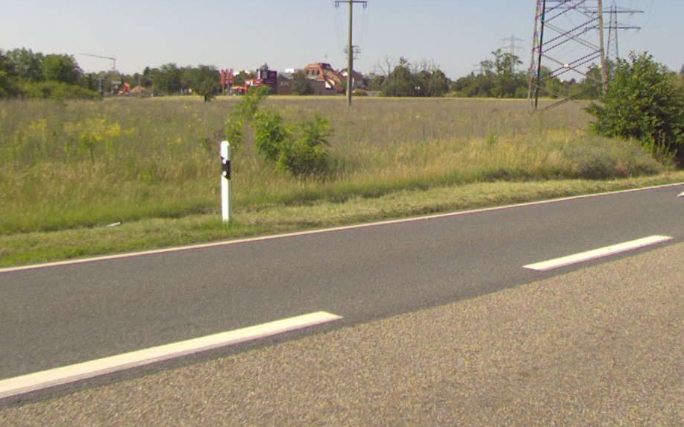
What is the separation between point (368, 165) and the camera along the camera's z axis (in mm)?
16938

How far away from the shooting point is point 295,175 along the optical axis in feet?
50.3

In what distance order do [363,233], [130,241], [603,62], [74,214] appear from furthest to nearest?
[603,62] → [74,214] → [363,233] → [130,241]

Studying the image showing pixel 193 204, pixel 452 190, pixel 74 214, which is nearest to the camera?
pixel 74 214

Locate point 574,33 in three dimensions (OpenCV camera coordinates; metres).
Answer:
(19.40, -14.29, 59.78)

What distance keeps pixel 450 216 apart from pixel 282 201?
2.92 meters

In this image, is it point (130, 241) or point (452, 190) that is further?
point (452, 190)

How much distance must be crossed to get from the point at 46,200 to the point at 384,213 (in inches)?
204

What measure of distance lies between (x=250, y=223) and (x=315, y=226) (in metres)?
0.97

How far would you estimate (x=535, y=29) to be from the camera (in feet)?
200

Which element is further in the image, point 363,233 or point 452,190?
point 452,190

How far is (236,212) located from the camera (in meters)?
11.7

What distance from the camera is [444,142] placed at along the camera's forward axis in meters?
21.7

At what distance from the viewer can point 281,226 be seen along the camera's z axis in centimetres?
998

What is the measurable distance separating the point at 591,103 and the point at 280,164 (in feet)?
56.4

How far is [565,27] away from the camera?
59915 mm

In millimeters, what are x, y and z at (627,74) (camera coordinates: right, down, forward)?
(10933, -5113, 27643)

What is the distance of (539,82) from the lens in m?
66.9

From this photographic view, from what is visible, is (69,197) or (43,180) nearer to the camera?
(69,197)

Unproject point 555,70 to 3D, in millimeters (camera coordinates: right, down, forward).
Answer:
(17862, -11501, 60612)

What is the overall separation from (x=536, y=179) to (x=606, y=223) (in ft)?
23.2

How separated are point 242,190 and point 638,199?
24.6 feet

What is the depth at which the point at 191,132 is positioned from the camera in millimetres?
25916
